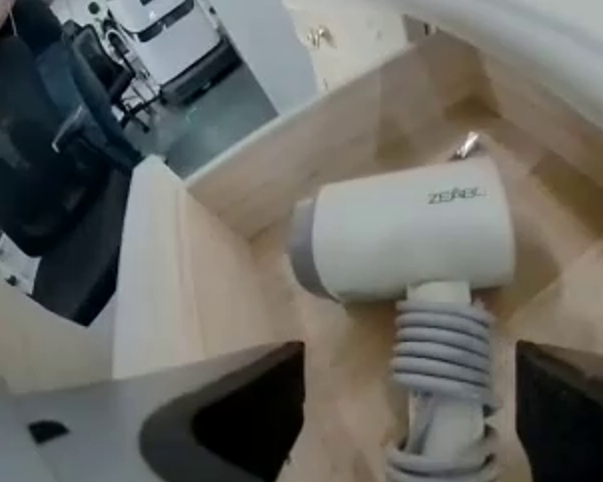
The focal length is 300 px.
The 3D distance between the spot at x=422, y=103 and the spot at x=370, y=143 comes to 56 mm.
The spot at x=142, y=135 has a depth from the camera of 2749 mm.
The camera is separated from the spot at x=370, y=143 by 231 mm.
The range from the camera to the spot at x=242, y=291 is 227 mm.
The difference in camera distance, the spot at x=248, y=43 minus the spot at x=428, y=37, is 930 mm.
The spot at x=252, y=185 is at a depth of 241 mm.
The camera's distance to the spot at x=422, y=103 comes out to 215 mm.
